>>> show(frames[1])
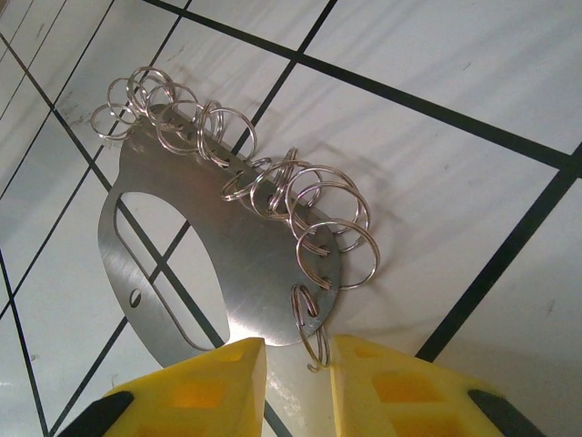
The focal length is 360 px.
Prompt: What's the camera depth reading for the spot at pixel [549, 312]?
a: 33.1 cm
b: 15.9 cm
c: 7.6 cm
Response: c: 7.6 cm

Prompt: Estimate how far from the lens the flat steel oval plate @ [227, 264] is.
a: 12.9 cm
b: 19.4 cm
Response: a: 12.9 cm

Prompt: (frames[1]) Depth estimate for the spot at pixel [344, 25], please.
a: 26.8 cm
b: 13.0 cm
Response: b: 13.0 cm

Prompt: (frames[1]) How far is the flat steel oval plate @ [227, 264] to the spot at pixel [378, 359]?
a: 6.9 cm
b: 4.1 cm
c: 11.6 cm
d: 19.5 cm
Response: a: 6.9 cm

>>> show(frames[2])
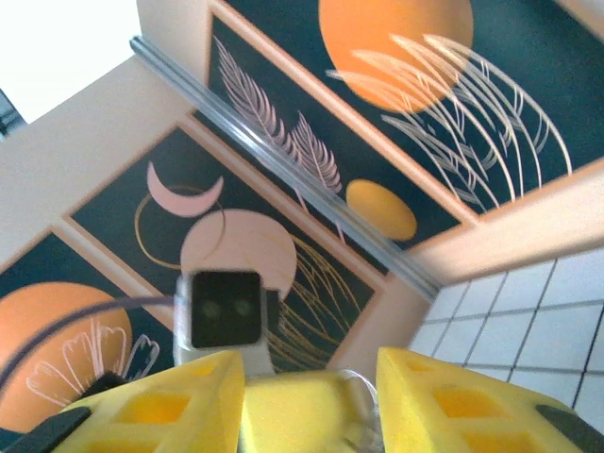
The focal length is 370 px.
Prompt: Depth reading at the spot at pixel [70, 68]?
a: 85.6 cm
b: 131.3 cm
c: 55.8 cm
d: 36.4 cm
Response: b: 131.3 cm

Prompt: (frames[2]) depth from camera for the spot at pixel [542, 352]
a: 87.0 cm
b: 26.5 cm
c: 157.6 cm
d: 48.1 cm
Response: d: 48.1 cm

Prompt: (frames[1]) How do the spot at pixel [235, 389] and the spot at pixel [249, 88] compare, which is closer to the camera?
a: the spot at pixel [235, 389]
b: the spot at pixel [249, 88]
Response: a: the spot at pixel [235, 389]

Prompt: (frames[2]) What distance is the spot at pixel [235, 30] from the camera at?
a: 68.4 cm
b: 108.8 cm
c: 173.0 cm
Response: a: 68.4 cm

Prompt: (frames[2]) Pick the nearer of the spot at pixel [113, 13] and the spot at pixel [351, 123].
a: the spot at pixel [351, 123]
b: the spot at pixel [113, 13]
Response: a: the spot at pixel [351, 123]

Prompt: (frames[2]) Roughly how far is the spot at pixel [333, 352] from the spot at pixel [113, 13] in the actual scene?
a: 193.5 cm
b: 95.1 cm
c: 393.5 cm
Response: b: 95.1 cm

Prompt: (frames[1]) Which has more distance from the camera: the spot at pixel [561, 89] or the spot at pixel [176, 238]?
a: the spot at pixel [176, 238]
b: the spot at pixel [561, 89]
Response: a: the spot at pixel [176, 238]

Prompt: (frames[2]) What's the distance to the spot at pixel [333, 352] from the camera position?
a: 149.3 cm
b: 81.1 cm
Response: b: 81.1 cm

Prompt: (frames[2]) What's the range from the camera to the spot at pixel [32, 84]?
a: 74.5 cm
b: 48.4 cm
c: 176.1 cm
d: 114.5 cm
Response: c: 176.1 cm

